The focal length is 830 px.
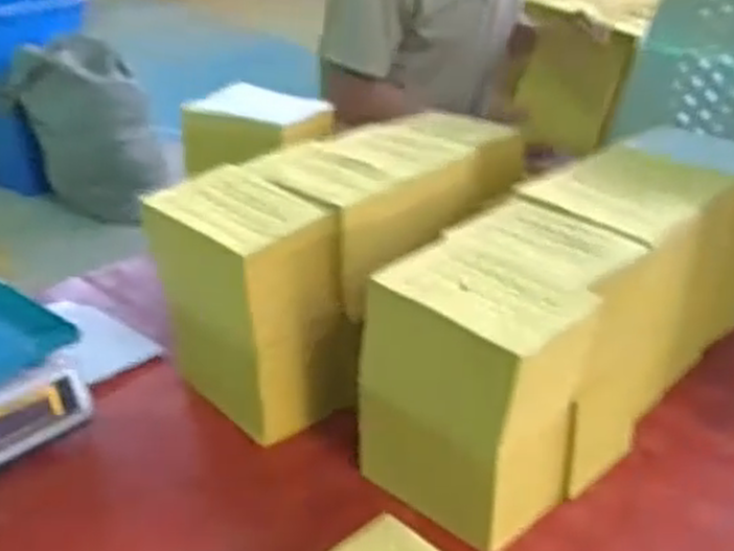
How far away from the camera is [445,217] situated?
92.8cm

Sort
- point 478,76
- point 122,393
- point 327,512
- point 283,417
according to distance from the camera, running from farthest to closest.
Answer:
point 478,76 > point 122,393 > point 283,417 > point 327,512

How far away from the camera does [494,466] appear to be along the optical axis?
2.202 ft

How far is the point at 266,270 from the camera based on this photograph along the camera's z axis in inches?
30.03

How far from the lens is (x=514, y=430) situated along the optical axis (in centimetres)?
65.8

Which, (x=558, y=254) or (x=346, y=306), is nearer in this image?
(x=558, y=254)

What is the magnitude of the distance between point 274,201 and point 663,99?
633 millimetres

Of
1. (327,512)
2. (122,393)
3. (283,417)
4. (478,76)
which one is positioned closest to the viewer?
(327,512)

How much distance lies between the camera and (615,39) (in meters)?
1.506

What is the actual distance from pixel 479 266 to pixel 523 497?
0.209 meters

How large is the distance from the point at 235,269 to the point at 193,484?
0.216 meters

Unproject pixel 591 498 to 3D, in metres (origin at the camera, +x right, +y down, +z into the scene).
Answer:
(0.216, 0.216, 0.777)

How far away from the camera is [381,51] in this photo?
1.473 metres

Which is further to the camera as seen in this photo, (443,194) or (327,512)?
(443,194)

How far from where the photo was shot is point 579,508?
2.518 ft

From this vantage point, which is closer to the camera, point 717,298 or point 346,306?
point 346,306

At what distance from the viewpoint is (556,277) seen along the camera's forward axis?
72.0 cm

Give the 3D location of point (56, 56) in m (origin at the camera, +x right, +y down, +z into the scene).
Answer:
(-0.969, -0.669, 2.730)

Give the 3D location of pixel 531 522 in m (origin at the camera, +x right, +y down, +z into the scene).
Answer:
(0.152, 0.228, 0.742)

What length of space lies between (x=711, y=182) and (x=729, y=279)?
16.0 centimetres

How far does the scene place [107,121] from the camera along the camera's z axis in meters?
2.733

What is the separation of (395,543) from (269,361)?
0.864ft

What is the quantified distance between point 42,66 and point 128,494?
228.3 centimetres
